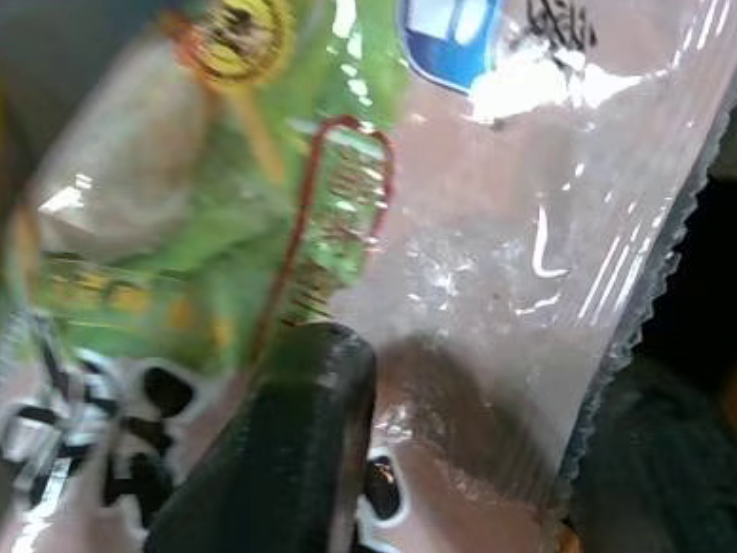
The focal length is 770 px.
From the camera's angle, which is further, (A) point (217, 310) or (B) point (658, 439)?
(A) point (217, 310)

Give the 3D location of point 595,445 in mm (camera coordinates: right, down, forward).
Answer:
(25, 19, 83)

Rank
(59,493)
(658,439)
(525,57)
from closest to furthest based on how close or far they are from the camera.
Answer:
(658,439) → (525,57) → (59,493)

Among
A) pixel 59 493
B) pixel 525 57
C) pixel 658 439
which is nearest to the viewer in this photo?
pixel 658 439

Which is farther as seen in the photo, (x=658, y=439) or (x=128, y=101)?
(x=128, y=101)

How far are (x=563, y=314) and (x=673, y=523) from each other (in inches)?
1.31

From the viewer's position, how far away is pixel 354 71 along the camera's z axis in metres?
0.119

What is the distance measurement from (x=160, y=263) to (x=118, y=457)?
0.033 m

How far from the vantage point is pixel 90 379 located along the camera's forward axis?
132mm

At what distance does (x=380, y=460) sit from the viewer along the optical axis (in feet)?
0.356

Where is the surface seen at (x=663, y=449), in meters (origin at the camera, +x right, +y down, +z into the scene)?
(0.028, 0.016, 0.070)

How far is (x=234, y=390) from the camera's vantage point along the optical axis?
0.121 m

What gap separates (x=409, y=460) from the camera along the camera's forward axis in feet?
0.353

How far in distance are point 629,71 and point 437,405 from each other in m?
0.050

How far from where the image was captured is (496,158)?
4.08 inches

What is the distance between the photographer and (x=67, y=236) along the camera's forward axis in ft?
0.449

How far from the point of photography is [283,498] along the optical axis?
6.4 cm

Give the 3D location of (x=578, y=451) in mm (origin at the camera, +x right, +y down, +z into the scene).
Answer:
(24, 20, 88)

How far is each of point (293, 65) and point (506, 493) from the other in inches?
2.89

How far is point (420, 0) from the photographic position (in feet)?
0.363

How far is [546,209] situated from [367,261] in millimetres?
30

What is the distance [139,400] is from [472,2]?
0.082m

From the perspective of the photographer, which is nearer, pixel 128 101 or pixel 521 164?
pixel 521 164
